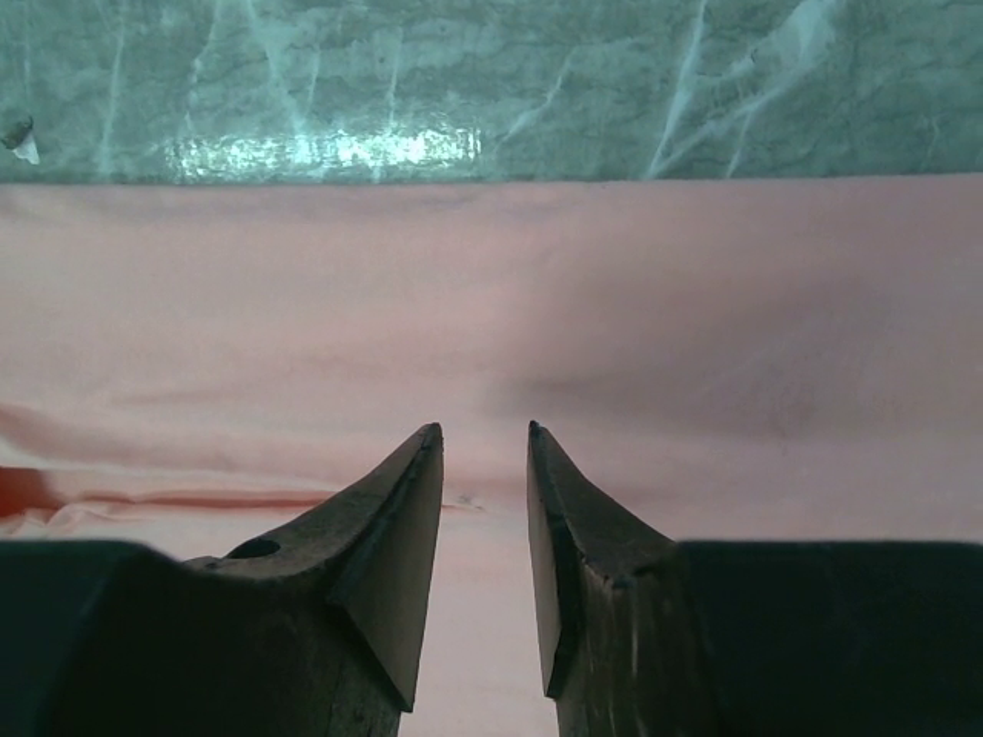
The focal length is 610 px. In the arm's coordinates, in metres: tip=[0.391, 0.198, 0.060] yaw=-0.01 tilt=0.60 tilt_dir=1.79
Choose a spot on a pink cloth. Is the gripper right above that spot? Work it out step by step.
Pink cloth: at (748, 353)
Spot straight below the gripper: (510, 382)
Error right in the image: about 0.072 m
Error up in the image: about 0.012 m
Image right, in the arm's axes = (cos(yaw), sin(yaw)) = (cos(-0.01), sin(-0.01)) = (1.000, -0.010)
Image up, in the arm's axes = (-sin(yaw), cos(yaw)) = (0.010, 1.000)
Move = error right * image right + error up * image up = 0.072 * (1.000, -0.010) + 0.012 * (0.010, 1.000) = (0.072, 0.011) m
New position = tip + move = (0.391, 0.198) + (0.072, 0.011) = (0.463, 0.209) m
Distance to move = sqrt(0.072^2 + 0.011^2) = 0.073 m
Lined up (within 0.02 m)? 0.073 >= 0.02, so no
